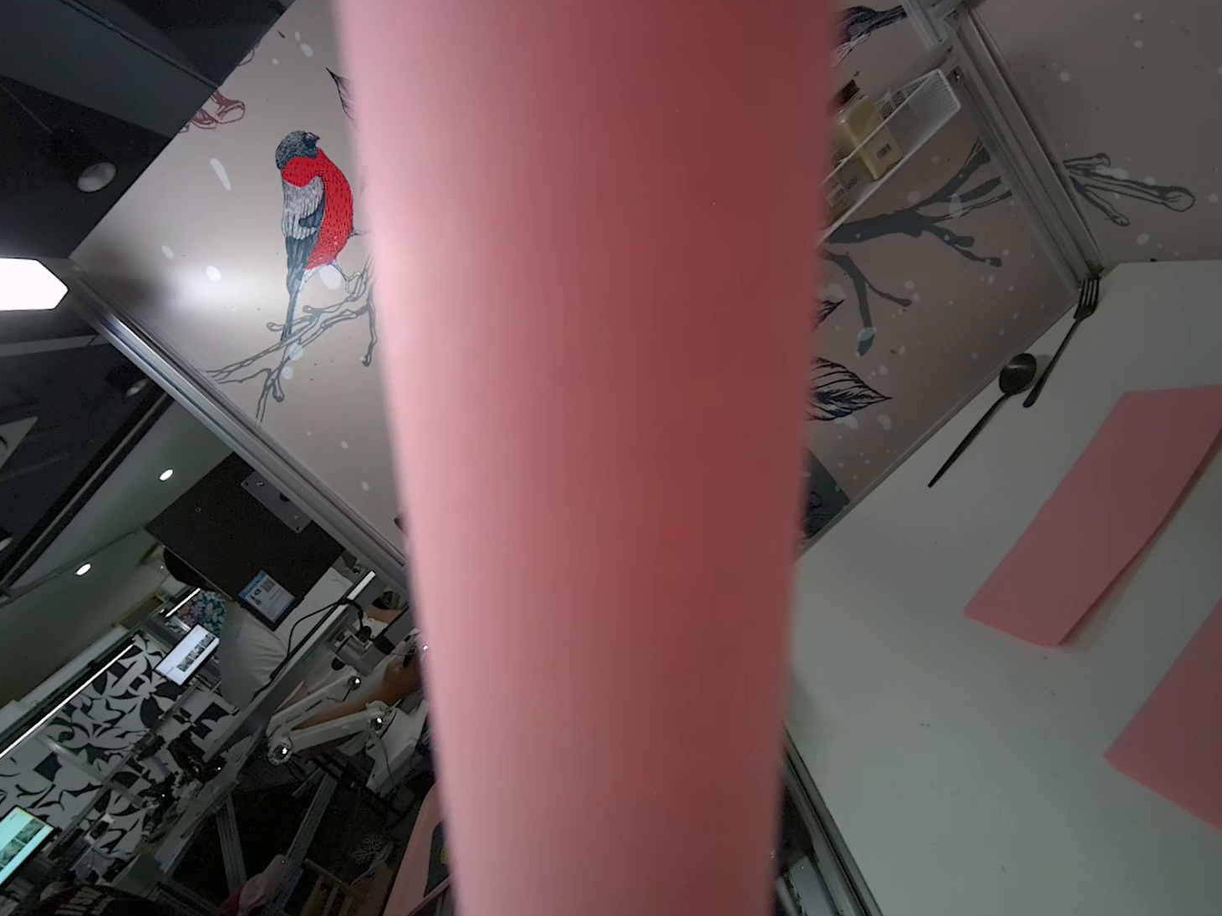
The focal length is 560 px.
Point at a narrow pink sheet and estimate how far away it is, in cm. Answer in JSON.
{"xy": [1124, 485], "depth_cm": 54.3}
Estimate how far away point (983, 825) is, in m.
0.44
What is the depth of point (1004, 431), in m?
0.70
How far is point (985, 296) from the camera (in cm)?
84.8
